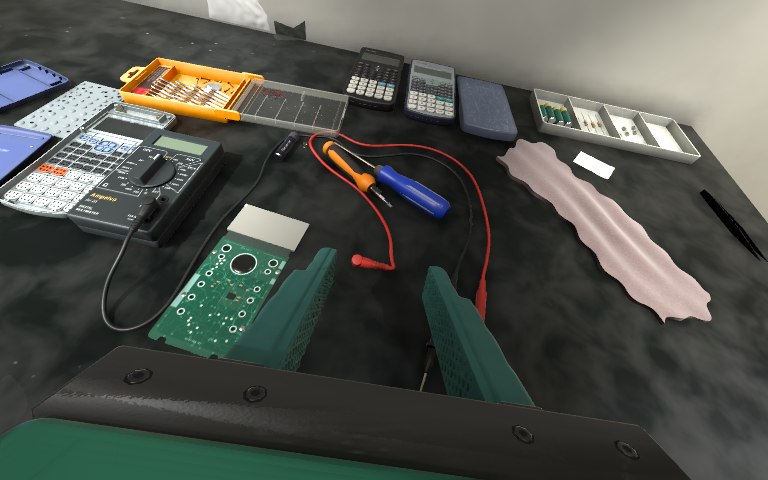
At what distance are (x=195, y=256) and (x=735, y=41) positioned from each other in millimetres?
747

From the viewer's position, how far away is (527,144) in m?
0.421

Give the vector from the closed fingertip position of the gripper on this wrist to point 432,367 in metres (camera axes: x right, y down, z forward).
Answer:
(0.039, 0.075, 0.030)

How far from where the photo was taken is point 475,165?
1.277ft

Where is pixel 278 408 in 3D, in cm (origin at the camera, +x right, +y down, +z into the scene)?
(-2.1, 3.4, 6.3)

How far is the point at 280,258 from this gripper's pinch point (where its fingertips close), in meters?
0.110

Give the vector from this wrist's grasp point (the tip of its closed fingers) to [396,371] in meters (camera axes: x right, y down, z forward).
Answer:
(0.012, 0.076, 0.024)

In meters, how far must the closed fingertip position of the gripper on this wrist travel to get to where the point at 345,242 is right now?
0.095

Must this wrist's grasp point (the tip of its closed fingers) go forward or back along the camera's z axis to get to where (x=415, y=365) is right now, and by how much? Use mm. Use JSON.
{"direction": "forward", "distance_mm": 29}

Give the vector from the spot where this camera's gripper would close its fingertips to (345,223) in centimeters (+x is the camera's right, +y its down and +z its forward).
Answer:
(-3.6, -3.9, 9.9)

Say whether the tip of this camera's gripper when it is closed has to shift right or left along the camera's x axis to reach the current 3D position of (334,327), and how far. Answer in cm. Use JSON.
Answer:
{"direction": "left", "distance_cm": 3.7}

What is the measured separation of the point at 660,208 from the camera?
1.286ft

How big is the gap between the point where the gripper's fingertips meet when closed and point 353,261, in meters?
0.056

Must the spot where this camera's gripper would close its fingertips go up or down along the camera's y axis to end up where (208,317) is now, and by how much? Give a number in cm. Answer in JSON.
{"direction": "down", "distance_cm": 3.6}

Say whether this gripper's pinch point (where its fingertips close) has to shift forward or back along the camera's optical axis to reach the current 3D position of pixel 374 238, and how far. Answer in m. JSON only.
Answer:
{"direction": "forward", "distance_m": 0.093}

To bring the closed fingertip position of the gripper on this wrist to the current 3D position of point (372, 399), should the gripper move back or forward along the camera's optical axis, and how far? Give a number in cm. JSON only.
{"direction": "back", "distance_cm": 13.7}

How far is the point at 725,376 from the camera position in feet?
0.878

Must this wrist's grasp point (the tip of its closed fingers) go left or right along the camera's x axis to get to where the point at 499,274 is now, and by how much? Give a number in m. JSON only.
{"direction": "right", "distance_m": 0.113}

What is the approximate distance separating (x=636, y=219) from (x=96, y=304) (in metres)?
0.542

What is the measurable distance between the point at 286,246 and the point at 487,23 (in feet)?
1.490
